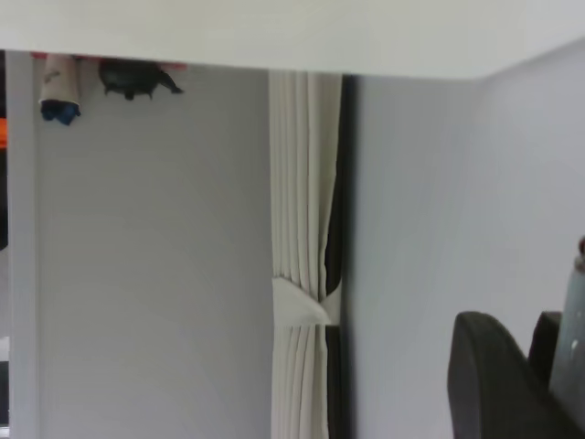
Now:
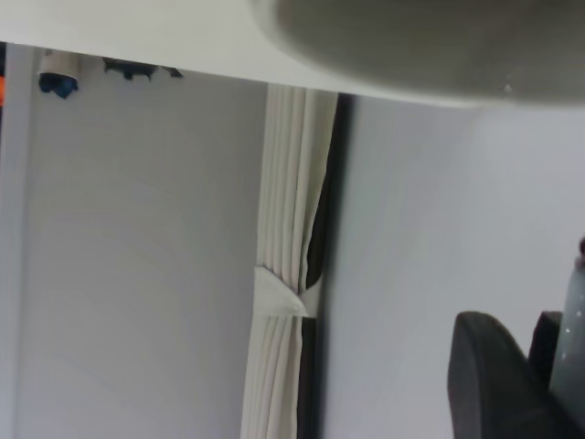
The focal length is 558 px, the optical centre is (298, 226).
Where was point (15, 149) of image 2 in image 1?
[22, 180]
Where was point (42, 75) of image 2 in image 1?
[43, 102]
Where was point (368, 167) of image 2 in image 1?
[381, 162]
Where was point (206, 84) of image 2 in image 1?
[207, 99]
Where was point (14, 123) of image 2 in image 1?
[18, 153]
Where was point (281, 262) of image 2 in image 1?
[298, 271]
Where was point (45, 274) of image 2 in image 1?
[60, 304]
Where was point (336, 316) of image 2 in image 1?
[361, 320]
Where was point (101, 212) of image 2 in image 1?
[112, 236]
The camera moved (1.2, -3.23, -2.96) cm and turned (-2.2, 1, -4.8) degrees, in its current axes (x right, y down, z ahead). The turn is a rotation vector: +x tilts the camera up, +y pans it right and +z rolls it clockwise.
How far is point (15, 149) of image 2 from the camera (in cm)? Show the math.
In image 1: (22, 180)
Lens distortion: small
Corrected for the turn = (22, 180) rotated by (2.2, -1, 4.8) degrees = (14, 134)
Shift in y = 134 - 149 = -15 px
Pixels from centre = 134 - 226 = -92 px
Depth = (focal length * move down - pixels from centre * move ahead) / shift = (558 * (-3.23) - (-92) * (-2.96)) / (-15) = (-1802.34 - 272.32) / (-15) = -2074.66 / (-15) = 138.3 cm
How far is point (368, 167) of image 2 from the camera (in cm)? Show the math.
In image 1: (381, 162)
Lens distortion: small
Corrected for the turn = (381, 162) rotated by (2.2, -1, 4.8) degrees = (377, 147)
Shift in y = 147 - 167 = -20 px
Pixels from centre = 147 - 226 = -79 px
Depth = (focal length * move down - pixels from centre * move ahead) / shift = (558 * (-3.23) - (-79) * (-2.96)) / (-20) = (-1802.34 - 233.84) / (-20) = -2036.18 / (-20) = 101.8 cm
